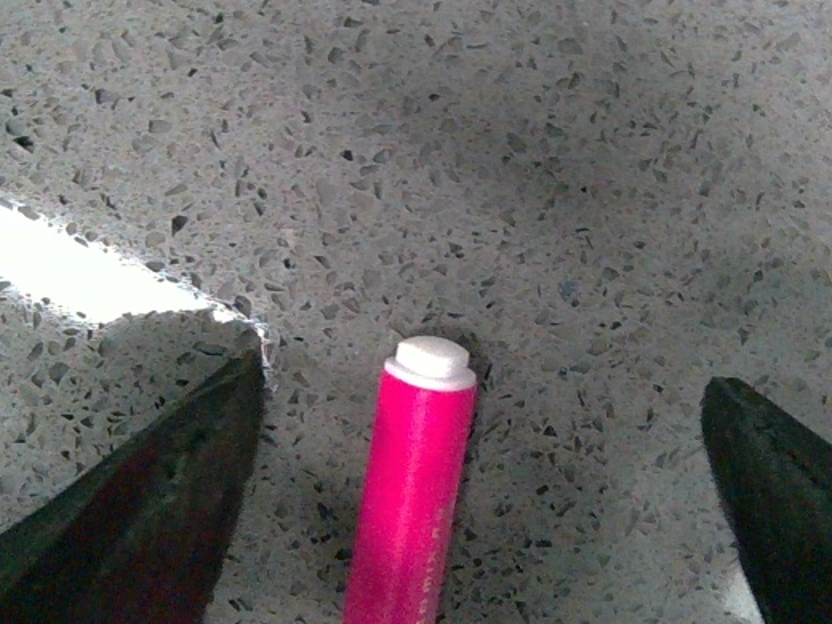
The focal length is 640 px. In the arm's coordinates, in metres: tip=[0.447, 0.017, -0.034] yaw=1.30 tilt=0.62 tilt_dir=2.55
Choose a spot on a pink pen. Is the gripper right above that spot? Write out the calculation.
Pink pen: pixel (413, 488)
Where the gripper would land: (483, 390)
Error right in the picture: about -0.012 m
Error up in the picture: about -0.015 m
Picture right, in the arm's axes = (cos(yaw), sin(yaw)) = (cos(1.30), sin(1.30)) = (0.267, 0.964)
Picture up, in the arm's axes = (-sin(yaw), cos(yaw)) = (-0.964, 0.267)
Move = error right * picture right + error up * picture up = -0.012 * (0.267, 0.964) + (-0.015) * (-0.964, 0.267) = (0.011, -0.016) m
Target = tip + move = (0.447, 0.017) + (0.011, -0.016) = (0.458, 0.001) m
Distance to move = sqrt(0.011^2 + (-0.016)^2) = 0.019 m
Lined up (within 0.02 m)? 0.019 < 0.02, so yes
